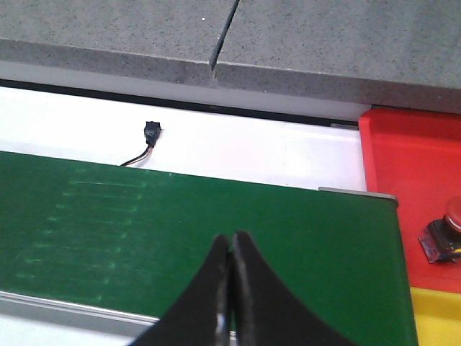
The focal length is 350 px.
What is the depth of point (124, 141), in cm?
50.4
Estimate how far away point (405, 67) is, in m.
0.458
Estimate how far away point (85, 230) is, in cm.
33.5
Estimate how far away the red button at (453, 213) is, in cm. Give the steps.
Physical span ≈ 2.8 cm
Edge pixels: (453, 198), (453, 228)
Apparent span = 228 - 198 = 30 px
Depth = focal length × physical span / apparent span = 350 × 2.8 / 30 = 32.7 cm
